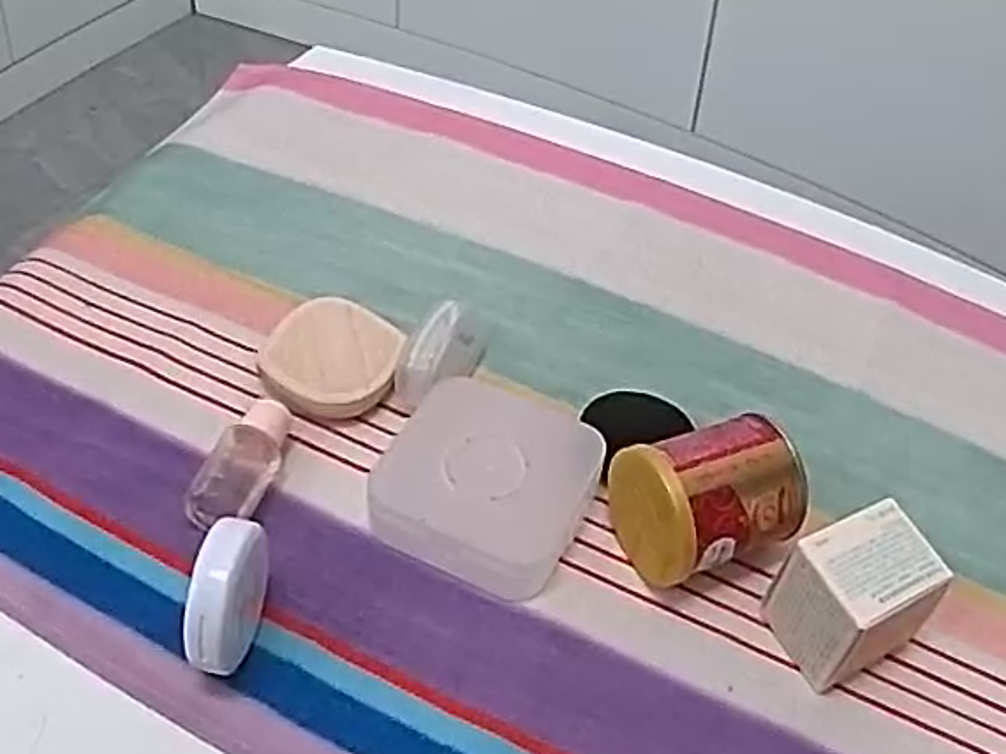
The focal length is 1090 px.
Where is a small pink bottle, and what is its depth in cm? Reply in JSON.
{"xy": [238, 465], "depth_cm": 44.4}
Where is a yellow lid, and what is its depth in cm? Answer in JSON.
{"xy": [654, 517], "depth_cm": 40.6}
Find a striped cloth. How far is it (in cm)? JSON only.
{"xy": [568, 251], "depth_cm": 56.7}
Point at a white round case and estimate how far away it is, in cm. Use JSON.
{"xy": [224, 594], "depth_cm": 36.5}
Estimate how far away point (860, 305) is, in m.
0.544
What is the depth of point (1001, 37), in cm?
97.1
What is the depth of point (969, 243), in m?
1.162
